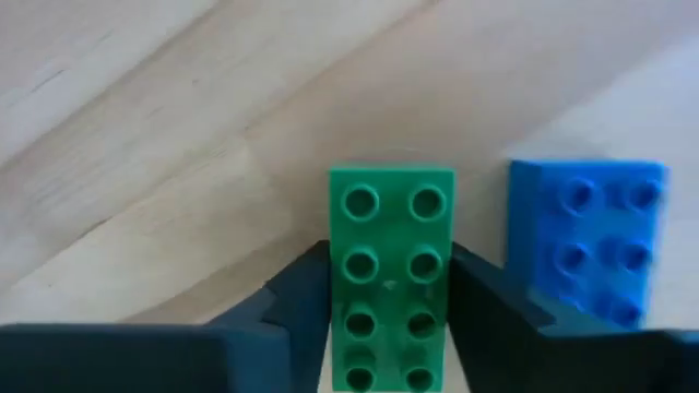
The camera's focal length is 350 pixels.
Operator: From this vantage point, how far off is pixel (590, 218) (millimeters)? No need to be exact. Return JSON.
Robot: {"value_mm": 91}
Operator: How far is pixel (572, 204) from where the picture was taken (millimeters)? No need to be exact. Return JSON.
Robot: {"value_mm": 90}
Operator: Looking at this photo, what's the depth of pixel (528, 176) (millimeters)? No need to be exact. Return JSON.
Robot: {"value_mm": 96}
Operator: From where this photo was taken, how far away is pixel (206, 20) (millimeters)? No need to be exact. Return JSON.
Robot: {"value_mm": 100}
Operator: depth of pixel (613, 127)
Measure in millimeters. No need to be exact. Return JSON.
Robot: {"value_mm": 107}
